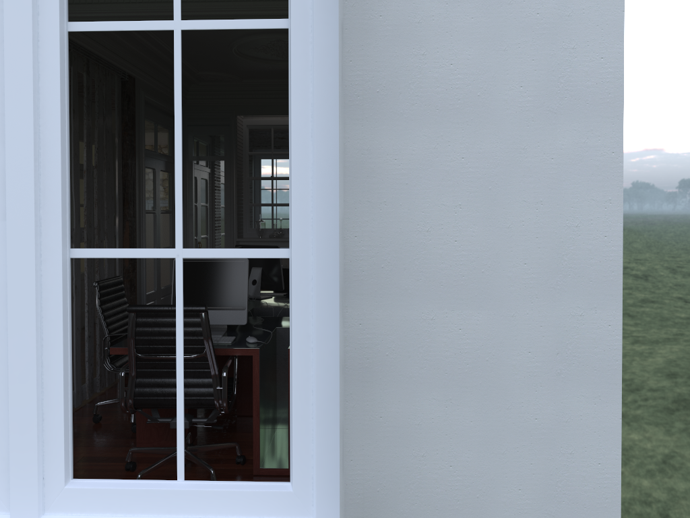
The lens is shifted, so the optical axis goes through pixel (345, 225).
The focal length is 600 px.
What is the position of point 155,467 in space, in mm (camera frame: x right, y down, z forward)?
(-1019, 1300, 3216)

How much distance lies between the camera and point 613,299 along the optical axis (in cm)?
150

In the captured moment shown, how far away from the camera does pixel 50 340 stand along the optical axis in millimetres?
1433

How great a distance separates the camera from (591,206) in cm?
150

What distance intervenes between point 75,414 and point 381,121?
13.1 ft

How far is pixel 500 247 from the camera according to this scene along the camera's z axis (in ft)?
4.95

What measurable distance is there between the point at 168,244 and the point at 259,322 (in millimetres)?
2910

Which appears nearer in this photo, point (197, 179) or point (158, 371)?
point (158, 371)

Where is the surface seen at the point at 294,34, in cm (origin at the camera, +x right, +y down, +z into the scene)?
(-12, -45, 140)

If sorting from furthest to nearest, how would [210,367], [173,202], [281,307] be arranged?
[173,202] > [281,307] > [210,367]

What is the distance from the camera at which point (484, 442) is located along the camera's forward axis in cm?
152

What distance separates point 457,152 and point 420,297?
1.24ft

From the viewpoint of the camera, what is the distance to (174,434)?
12.5ft

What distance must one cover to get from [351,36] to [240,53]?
14.2 feet

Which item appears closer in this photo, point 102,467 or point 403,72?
point 403,72

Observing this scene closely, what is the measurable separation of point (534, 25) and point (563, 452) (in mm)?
1078

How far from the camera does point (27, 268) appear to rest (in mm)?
1416

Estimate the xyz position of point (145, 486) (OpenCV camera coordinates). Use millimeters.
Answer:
(-481, 628, 1437)

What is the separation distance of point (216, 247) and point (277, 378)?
16.0 ft

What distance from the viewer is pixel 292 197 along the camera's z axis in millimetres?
1404

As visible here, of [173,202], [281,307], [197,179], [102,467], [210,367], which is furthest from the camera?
[197,179]

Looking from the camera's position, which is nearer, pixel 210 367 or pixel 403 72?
pixel 403 72

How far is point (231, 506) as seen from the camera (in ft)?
4.67
